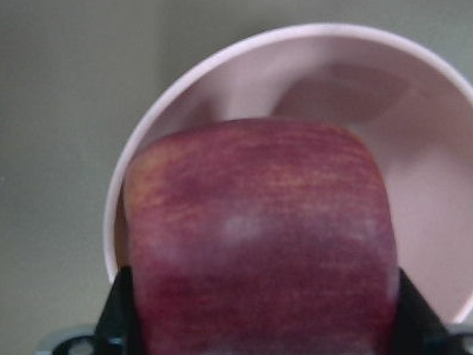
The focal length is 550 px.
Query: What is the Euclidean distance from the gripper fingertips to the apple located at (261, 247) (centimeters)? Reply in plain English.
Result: The distance separating the apple located at (261, 247) from the fingertips is 4.3cm.
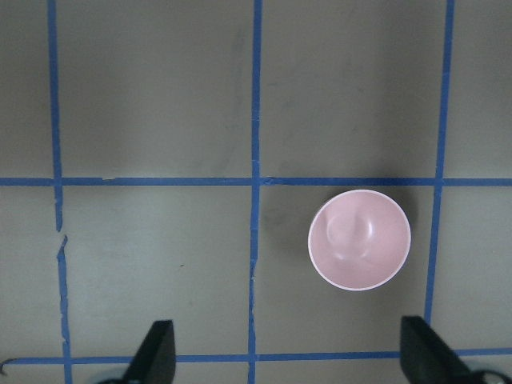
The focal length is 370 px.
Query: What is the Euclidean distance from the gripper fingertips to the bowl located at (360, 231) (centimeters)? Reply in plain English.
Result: The distance separating the bowl located at (360, 231) from the fingertips is 33.9cm.
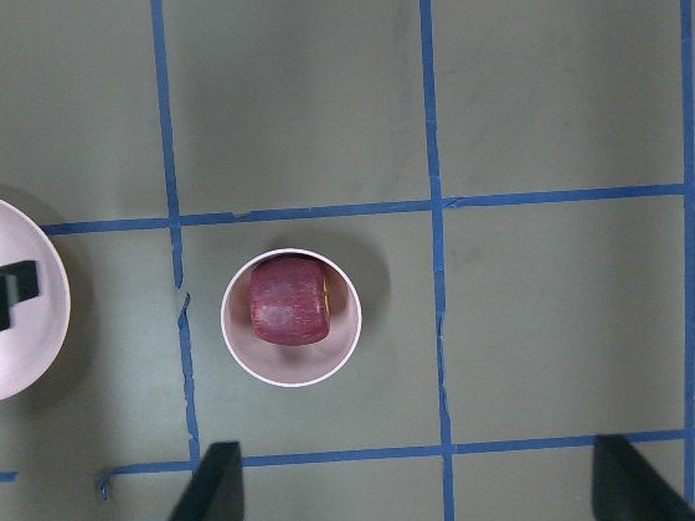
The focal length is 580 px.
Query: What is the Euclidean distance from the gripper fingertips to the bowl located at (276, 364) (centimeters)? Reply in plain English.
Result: The distance separating the bowl located at (276, 364) from the fingertips is 37.0cm.
